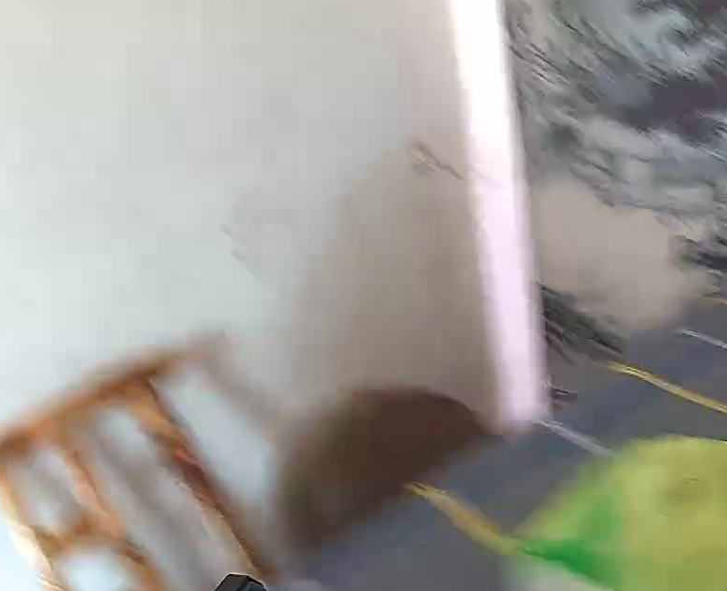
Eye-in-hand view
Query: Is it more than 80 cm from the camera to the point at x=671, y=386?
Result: Nope.
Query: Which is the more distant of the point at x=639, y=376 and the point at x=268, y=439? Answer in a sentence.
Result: Measured from the camera, the farther of the point at x=639, y=376 and the point at x=268, y=439 is the point at x=268, y=439.
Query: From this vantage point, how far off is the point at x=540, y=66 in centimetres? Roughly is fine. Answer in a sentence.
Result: The point at x=540, y=66 lies at roughly 89 cm from the camera.
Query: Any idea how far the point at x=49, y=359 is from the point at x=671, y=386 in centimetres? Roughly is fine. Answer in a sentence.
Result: Between the point at x=49, y=359 and the point at x=671, y=386, the distance is 74 cm.
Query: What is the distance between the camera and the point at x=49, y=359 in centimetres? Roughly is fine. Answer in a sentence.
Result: The depth at the point at x=49, y=359 is 71 cm.
